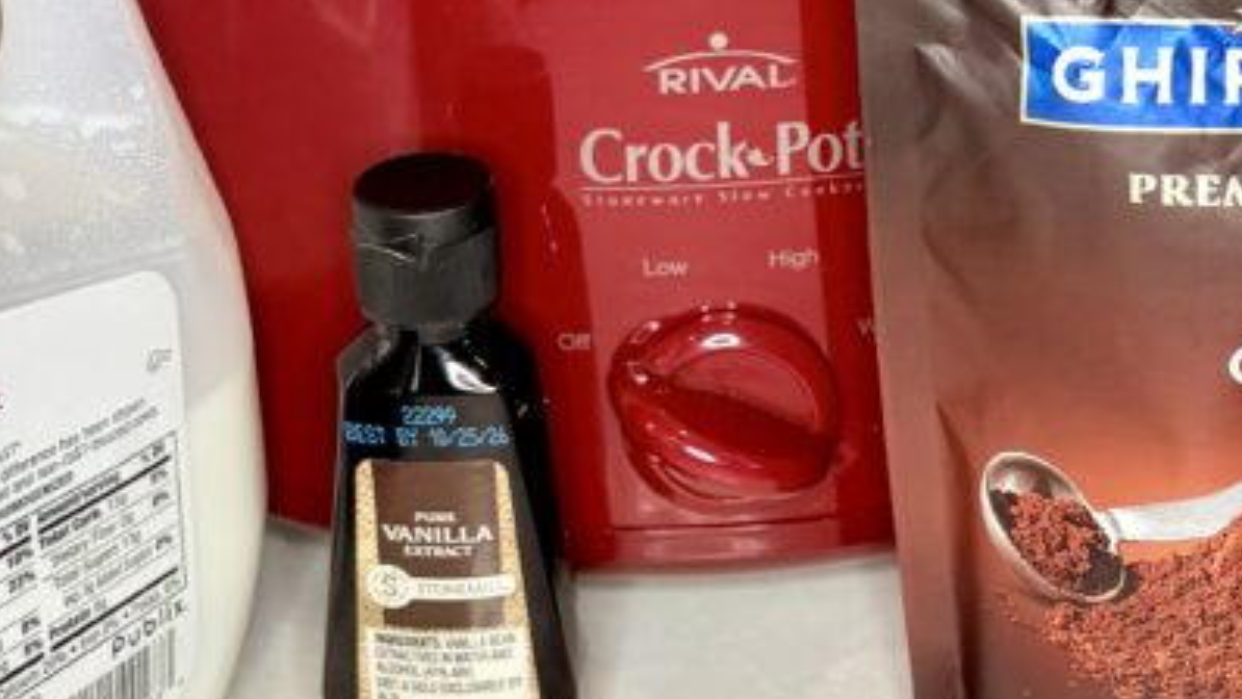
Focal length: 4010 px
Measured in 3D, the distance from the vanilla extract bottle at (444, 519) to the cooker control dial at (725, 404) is seventy-one millimetres.
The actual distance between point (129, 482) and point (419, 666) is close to sixty-seven millimetres.
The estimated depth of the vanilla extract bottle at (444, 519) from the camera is seven hundred fifty-two millimetres.
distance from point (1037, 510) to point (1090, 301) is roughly forty-two millimetres
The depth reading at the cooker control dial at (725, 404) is seven hundred ninety-seven millimetres.
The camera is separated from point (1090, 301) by seven hundred thirty-six millimetres.
